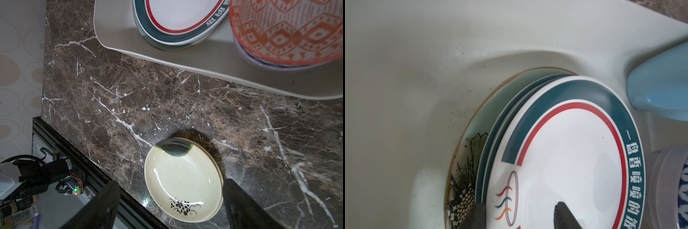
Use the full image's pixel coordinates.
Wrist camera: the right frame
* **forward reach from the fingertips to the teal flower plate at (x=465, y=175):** 2.5 cm
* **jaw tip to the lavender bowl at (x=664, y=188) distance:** 17.4 cm
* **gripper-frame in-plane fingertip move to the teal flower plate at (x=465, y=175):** left: 3.7 cm, up: 0.3 cm
